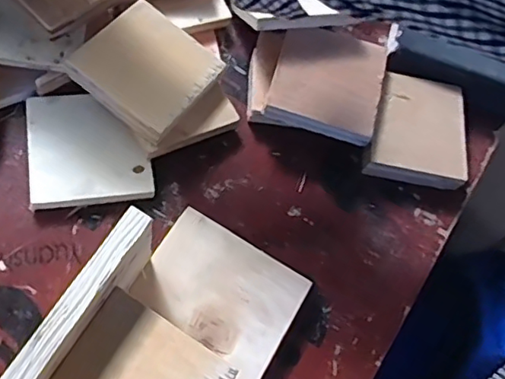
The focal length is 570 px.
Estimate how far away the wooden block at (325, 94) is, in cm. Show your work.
Edges: (249, 65), (381, 96)
Actual span ≈ 11.1 cm
Apparent span = √((381 - 249)² + (96 - 65)²) = 136 px
Depth = focal length · actual span / apparent span = 570 · 11.1 / 136 = 46.5 cm
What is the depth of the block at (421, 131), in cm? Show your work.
Edges: (432, 81), (412, 184)
Actual span ≈ 8.6 cm
Apparent span = √((432 - 412)² + (184 - 81)²) = 105 px
Depth = focal length · actual span / apparent span = 570 · 8.6 / 105 = 46.7 cm
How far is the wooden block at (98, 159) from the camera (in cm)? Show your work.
Edges: (27, 162), (151, 162)
Actual span ≈ 9.5 cm
Apparent span = 151 - 27 = 124 px
Depth = focal length · actual span / apparent span = 570 · 9.5 / 124 = 43.7 cm
